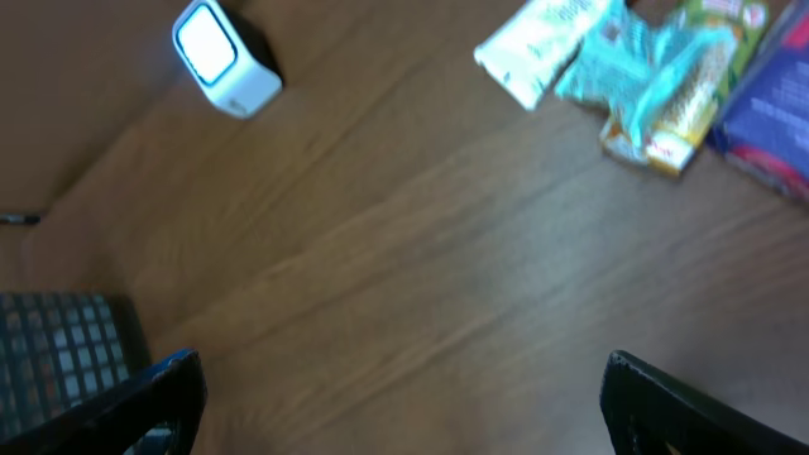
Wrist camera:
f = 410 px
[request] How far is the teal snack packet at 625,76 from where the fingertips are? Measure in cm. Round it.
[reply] approximately 32 cm
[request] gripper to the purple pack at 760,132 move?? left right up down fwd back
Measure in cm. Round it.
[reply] 24 cm right, 2 cm up and 20 cm forward
